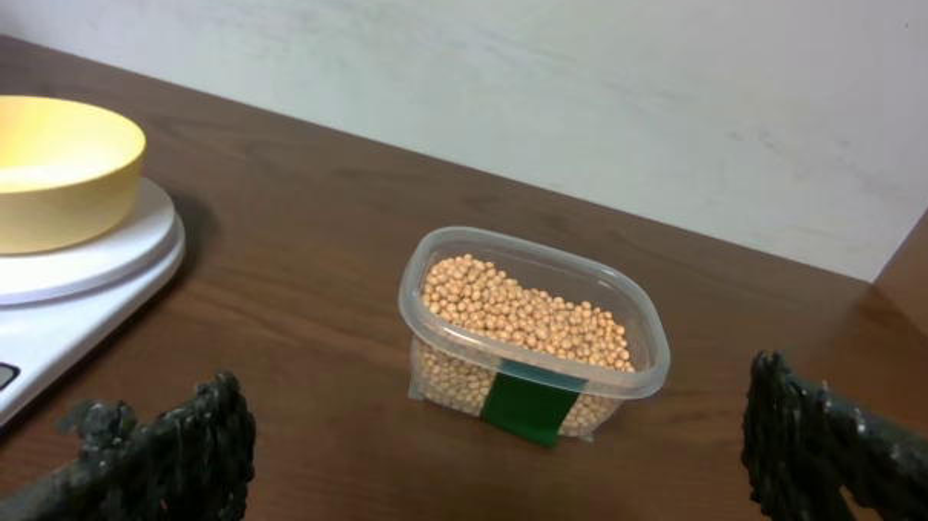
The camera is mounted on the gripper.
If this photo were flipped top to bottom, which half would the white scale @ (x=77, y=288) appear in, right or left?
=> Left
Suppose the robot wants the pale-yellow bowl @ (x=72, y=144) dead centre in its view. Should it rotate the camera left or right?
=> Left
